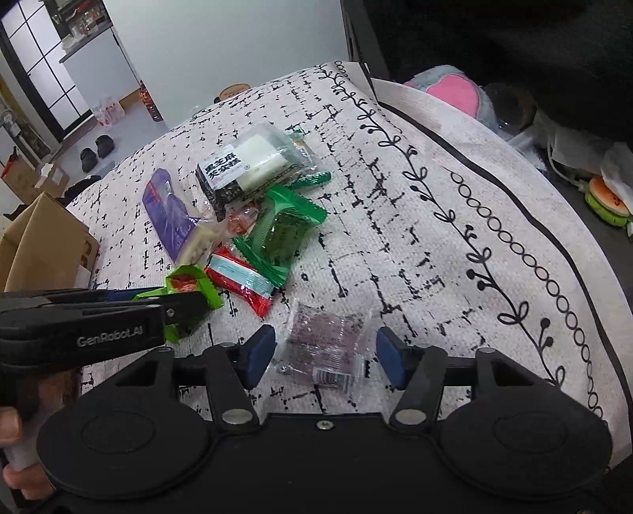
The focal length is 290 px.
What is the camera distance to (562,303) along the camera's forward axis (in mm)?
130

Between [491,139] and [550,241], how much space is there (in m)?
0.091

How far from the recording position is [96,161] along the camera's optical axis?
1349 millimetres

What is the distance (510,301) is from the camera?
0.144m

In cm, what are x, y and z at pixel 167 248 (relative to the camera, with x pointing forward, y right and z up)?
(21.4, -12.7, 0.9)

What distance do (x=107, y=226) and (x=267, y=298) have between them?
0.836 feet

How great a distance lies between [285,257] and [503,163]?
6.89 inches

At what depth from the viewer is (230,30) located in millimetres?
902

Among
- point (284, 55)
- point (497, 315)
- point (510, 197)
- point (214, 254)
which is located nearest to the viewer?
point (497, 315)

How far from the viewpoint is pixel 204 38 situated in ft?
2.907

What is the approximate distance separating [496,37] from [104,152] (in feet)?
6.450

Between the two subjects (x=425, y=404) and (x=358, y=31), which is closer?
(x=425, y=404)

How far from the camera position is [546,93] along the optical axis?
169 mm

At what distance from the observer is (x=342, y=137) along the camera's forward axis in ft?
0.808

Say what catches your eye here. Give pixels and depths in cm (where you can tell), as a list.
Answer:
- patterned tablecloth (435,237): 17.2 cm
- clear-wrapped purple snack (328,342)

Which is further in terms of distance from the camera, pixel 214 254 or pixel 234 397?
pixel 214 254

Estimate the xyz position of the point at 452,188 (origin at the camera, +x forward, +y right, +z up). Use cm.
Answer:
(18.9, 8.9, 5.0)

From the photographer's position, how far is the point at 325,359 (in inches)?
5.62
